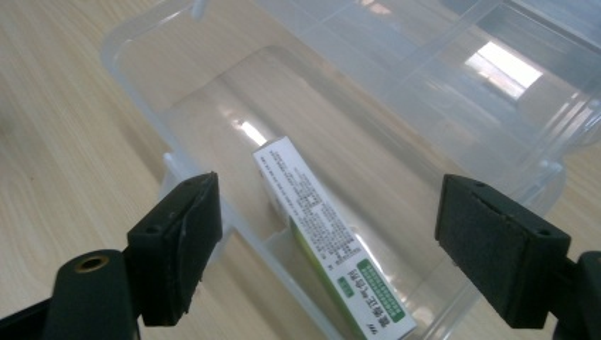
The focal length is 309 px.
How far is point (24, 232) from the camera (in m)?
0.286
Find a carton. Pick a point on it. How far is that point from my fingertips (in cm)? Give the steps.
Where the fingertips would meet: pixel (324, 187), depth ~ 11.2 cm
Carton: pixel (312, 213), depth ~ 18.9 cm
Ahead = object depth - fingertip depth = 18.9 - 11.2 = 7.7 cm
Right of the fingertips ~ -0.1 cm
Down from the fingertips ~ 2.0 cm
Distance = sqrt(ahead**2 + right**2 + down**2) = sqrt(7.7**2 + (-0.1)**2 + 2.0**2) = 8.0 cm
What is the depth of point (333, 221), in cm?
18.8
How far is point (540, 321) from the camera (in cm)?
7.0
